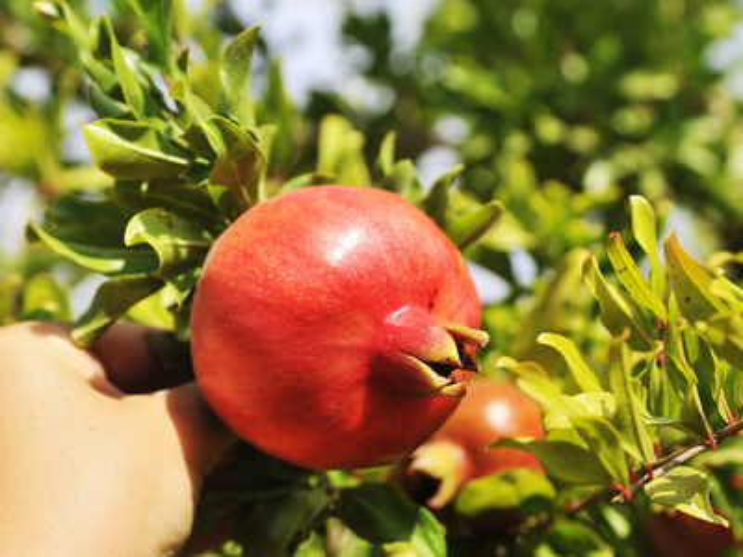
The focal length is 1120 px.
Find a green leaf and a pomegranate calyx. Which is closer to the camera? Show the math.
Green leaf: at (628, 403), depth ≈ 29.2 cm
Pomegranate calyx: at (433, 351), depth ≈ 32.3 cm
Comparison: 29.2 < 32.3
Closer to the camera: green leaf
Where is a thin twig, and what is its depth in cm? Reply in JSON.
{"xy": [734, 429], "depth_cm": 30.3}
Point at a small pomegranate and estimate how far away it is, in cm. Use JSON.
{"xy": [333, 327], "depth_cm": 32.1}
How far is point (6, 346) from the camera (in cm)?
35.7
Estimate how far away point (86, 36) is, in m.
0.391
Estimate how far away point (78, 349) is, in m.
0.376
